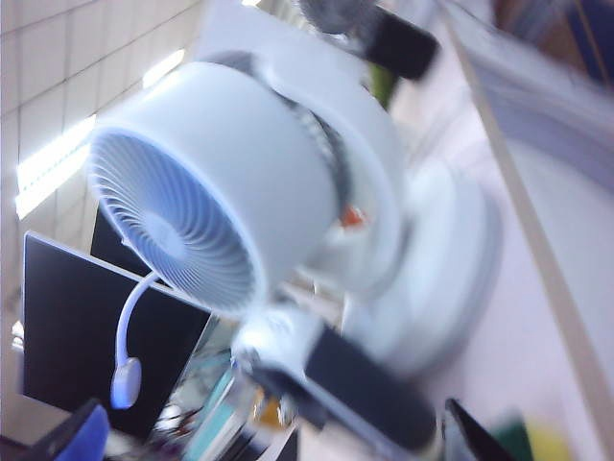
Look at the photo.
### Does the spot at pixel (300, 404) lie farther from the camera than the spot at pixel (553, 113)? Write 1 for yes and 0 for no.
0

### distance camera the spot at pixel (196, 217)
31.9 centimeters

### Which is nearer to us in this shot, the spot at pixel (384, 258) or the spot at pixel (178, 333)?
the spot at pixel (384, 258)

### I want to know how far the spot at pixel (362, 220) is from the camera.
39.8 centimeters

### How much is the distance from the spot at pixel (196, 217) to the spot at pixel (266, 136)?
7.8 centimeters

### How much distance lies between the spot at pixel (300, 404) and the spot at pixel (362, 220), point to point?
16.5 centimeters

